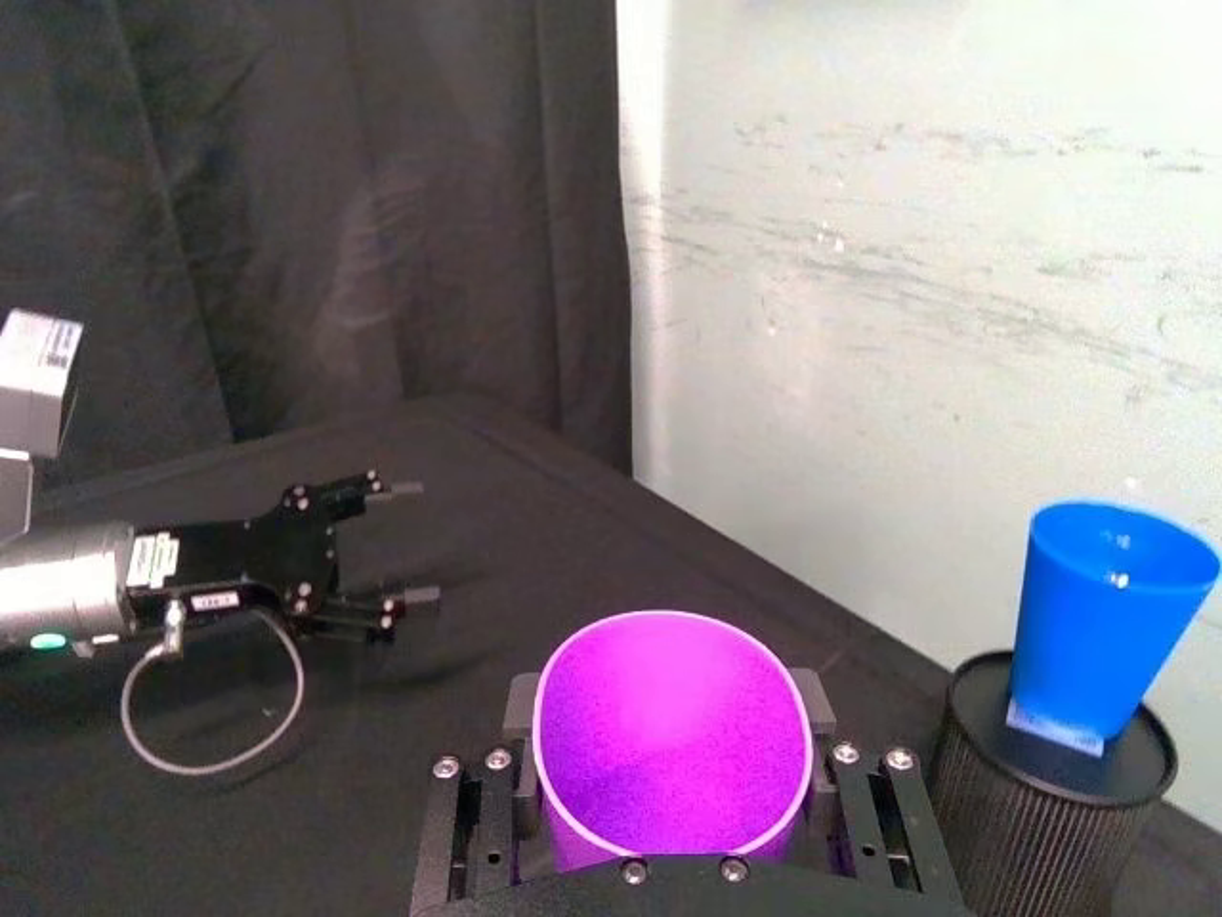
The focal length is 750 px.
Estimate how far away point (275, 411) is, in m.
0.821
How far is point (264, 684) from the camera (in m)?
0.465
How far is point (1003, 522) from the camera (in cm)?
70.2
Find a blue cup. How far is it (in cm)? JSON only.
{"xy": [1110, 635], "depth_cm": 27.2}
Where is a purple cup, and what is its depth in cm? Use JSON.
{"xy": [673, 726], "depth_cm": 16.9}
